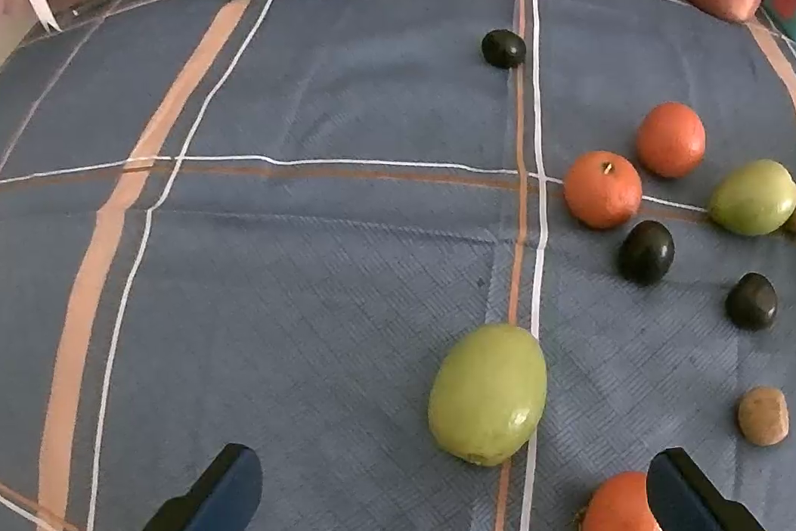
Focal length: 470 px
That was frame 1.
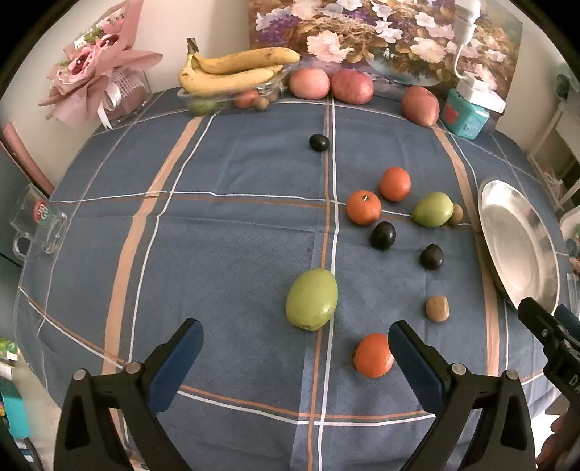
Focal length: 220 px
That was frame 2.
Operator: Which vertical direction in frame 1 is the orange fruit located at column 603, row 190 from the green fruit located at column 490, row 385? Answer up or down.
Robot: up
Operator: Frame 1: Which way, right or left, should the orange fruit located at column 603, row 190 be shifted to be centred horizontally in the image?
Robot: left
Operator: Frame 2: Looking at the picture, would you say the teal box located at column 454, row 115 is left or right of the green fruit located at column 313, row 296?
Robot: right
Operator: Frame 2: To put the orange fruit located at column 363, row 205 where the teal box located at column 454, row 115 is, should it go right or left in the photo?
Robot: right
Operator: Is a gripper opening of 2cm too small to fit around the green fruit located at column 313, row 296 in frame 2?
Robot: Yes
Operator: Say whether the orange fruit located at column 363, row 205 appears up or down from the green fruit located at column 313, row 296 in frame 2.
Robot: up
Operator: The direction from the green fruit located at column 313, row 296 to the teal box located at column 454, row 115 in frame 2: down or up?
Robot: up
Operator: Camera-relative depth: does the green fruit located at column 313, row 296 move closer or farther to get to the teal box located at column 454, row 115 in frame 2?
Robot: farther
